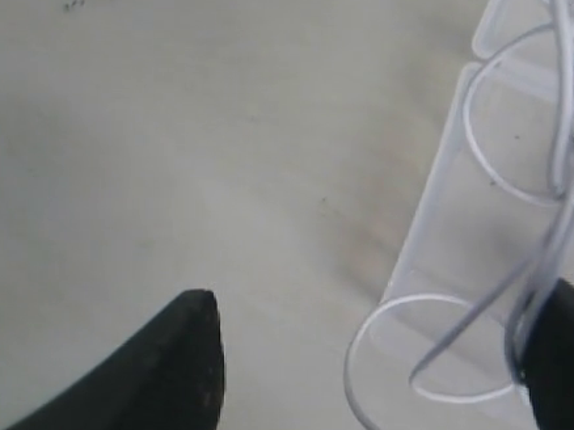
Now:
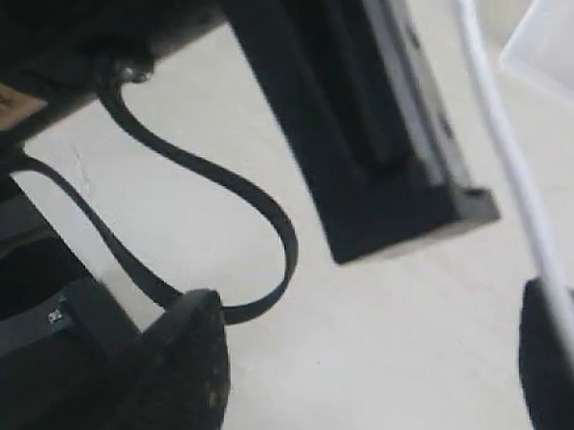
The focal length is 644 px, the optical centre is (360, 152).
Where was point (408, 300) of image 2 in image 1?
out of view
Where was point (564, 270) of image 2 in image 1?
out of view
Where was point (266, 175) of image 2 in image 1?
hidden
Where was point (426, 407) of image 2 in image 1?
out of view
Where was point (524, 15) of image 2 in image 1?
[393, 268]
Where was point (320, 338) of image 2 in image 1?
out of view
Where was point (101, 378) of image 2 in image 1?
on the gripper
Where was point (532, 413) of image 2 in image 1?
on the gripper
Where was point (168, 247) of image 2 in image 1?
out of view
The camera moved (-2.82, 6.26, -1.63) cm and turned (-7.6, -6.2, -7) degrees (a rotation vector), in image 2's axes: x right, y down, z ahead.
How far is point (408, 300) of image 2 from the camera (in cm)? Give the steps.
In image 1: out of view, so can't triangulate
Estimated depth ~ 29.2 cm
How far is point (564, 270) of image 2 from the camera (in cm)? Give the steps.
In image 1: out of view, so can't triangulate
Estimated depth ~ 24.2 cm
